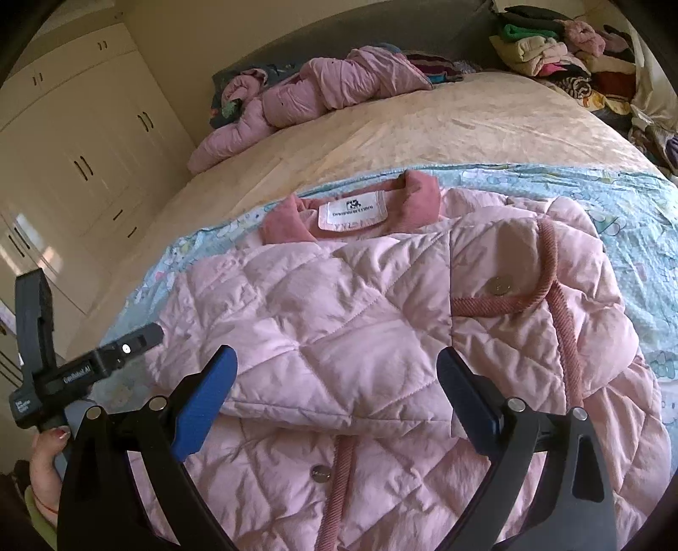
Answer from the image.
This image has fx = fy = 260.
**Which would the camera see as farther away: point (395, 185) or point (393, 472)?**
point (395, 185)

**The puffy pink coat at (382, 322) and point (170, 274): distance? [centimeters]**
50.5

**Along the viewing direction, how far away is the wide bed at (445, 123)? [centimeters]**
53.0

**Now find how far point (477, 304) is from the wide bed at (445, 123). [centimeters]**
59.2

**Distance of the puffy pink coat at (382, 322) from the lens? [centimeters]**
16.4

